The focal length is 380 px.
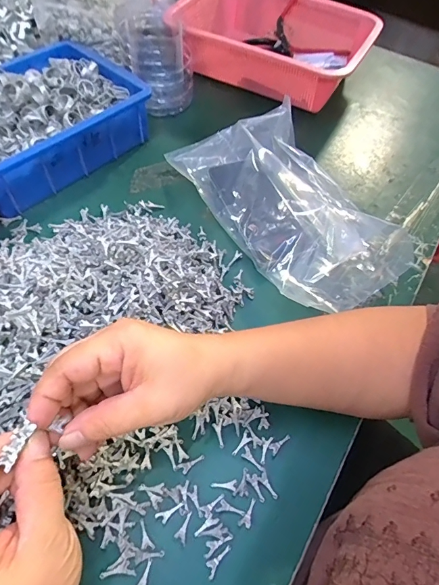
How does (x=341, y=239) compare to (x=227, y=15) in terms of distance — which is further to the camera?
(x=227, y=15)

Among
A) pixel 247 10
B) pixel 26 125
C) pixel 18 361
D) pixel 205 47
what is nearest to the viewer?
pixel 18 361

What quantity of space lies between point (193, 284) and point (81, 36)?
0.412m

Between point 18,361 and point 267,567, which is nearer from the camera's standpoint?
point 267,567

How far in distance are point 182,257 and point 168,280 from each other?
0.132ft

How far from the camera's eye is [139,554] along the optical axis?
275mm

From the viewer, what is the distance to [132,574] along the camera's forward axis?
26.9cm

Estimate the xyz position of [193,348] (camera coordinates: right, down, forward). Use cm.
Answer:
(-1.6, 3.5, 23.9)

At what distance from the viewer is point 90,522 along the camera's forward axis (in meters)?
0.281

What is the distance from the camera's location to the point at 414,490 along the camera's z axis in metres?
0.224

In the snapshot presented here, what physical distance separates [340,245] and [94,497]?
0.346 m

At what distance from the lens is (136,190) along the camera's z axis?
476mm

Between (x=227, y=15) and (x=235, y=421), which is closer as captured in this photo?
(x=235, y=421)

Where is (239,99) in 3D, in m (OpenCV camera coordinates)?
(0.032, -0.311, 0.610)

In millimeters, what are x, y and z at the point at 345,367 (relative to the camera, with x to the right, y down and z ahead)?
(94, 56, 284)

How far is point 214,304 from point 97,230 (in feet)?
0.502

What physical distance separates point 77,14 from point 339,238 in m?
0.481

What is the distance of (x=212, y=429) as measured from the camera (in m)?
0.325

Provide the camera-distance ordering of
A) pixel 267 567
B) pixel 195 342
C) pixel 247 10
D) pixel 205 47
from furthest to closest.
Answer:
pixel 247 10, pixel 205 47, pixel 267 567, pixel 195 342

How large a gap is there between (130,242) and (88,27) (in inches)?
14.52

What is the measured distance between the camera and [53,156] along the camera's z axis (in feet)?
1.421

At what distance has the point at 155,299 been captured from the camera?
0.346 m

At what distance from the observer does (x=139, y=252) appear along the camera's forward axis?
0.364 meters
